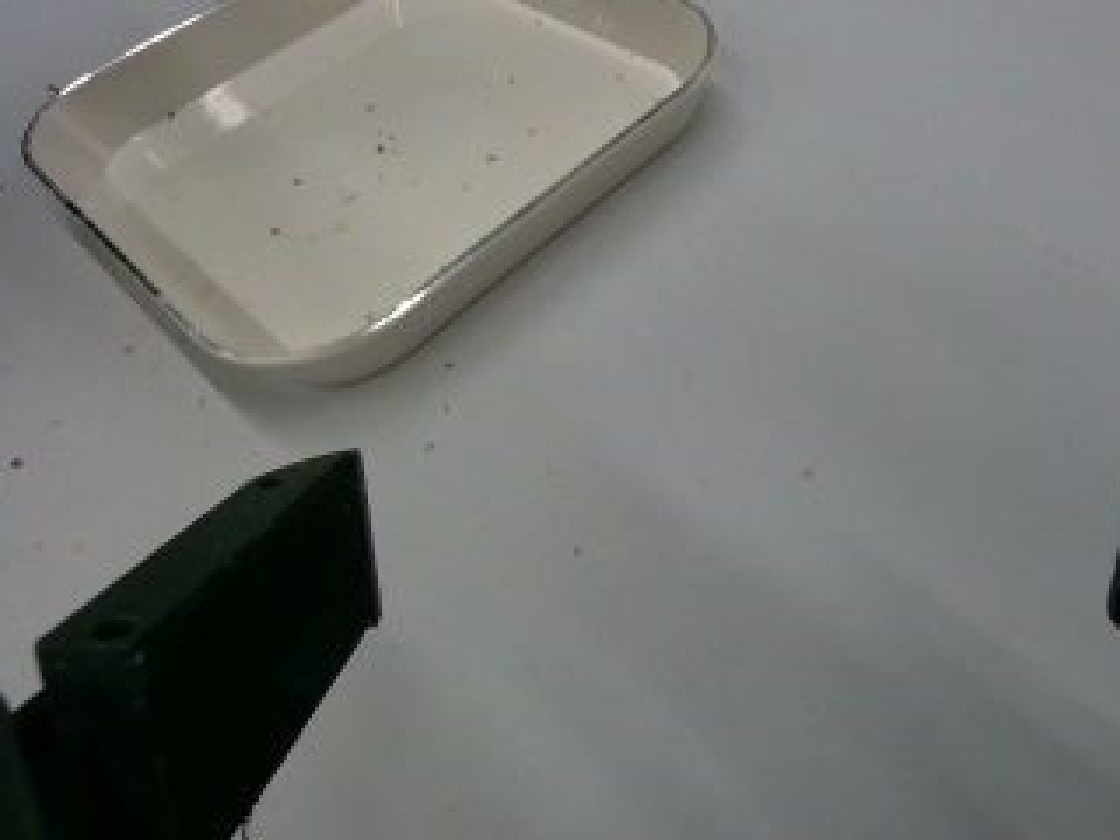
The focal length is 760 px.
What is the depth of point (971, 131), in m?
0.193
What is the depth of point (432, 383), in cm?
16.7
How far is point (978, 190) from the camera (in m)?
0.182
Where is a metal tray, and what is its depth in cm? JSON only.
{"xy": [323, 155], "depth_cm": 20.9}
